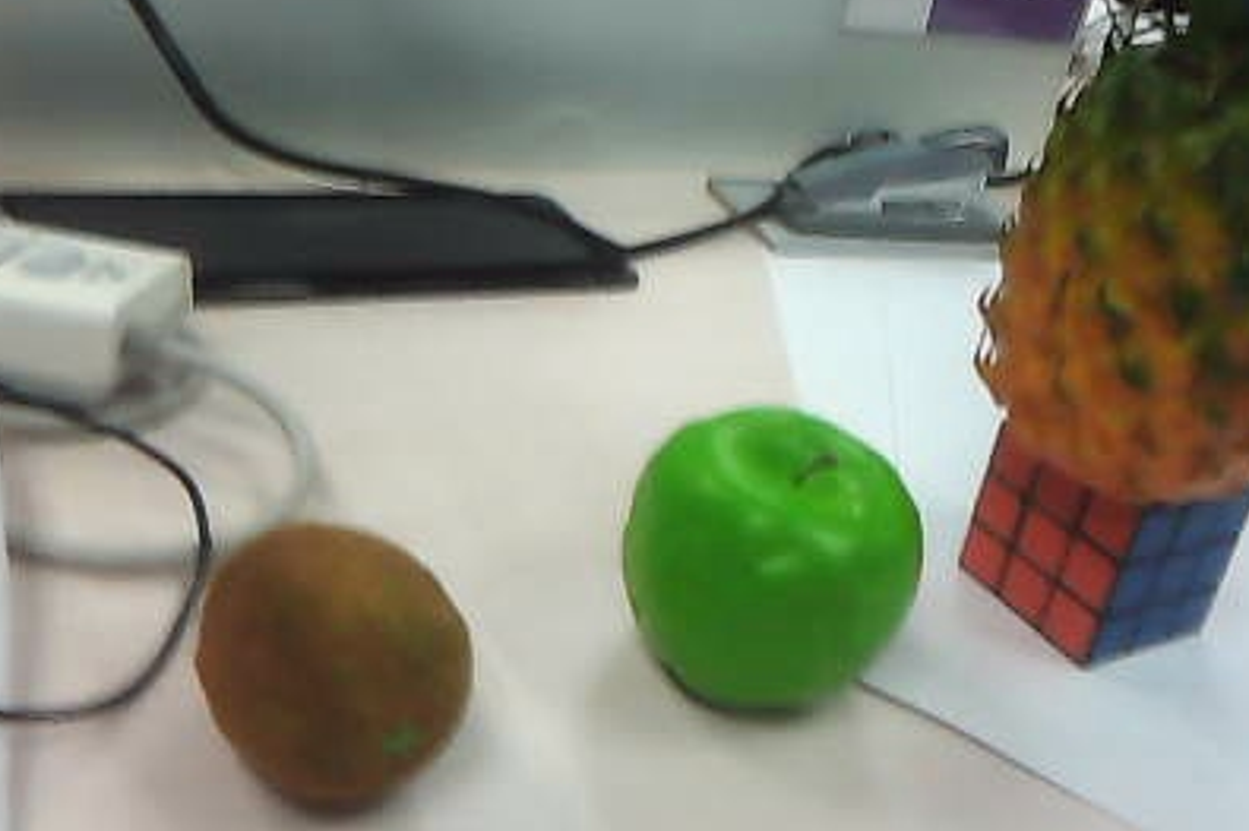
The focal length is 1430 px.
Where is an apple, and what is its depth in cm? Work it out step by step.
Pixel: (773, 535)
Opposite edges: (624, 556), (921, 556)
Apparent size = 921 − 624 = 297 px
True size ≈ 7.8 cm
Distance from the camera = focal length × true size ÷ apparent size = 1430 × 7.8 ÷ 297 = 37.6 cm
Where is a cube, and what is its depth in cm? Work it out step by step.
Pixel: (1111, 579)
Opposite edges: (971, 526), (1216, 587)
Apparent size = √((1216 − 971)² + (587 − 526)²) = 252 px
True size ≈ 7.8 cm
Distance from the camera = focal length × true size ÷ apparent size = 1430 × 7.8 ÷ 252 = 44.3 cm
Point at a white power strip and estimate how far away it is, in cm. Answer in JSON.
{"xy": [36, 304], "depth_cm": 43.4}
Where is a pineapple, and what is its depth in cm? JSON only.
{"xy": [1174, 311], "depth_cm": 37.6}
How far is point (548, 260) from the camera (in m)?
0.630
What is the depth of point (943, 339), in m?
0.650
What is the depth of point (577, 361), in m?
0.563
